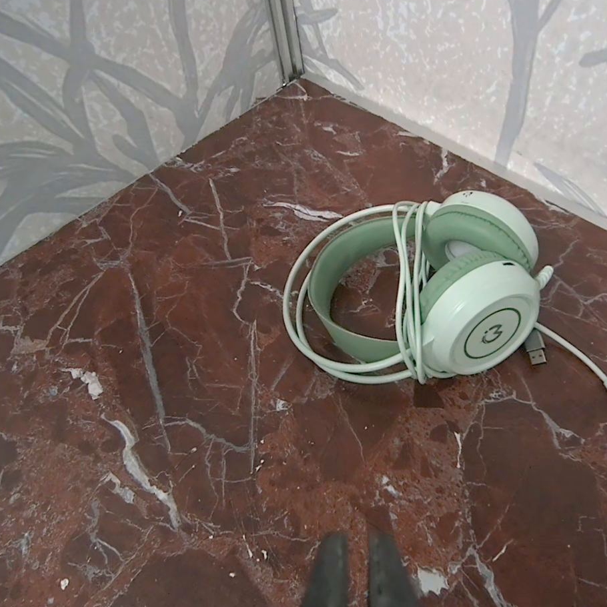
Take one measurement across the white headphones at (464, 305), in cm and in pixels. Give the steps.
Real span ≈ 14.6 cm
Endpoints: (457, 374), (478, 191)
Span in pixels = √((478 − 457)² + (374 − 191)²) = 184 px
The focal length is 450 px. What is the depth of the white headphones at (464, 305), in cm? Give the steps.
Depth = focal length × real span / span in pixels = 450 × 14.6 / 184 = 35.7 cm
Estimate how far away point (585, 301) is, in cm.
43.2
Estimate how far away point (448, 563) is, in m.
0.32
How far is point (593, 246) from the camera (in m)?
0.47
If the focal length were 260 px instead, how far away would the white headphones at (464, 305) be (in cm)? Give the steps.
Depth = focal length × real span / span in pixels = 260 × 14.6 / 184 = 20.6 cm
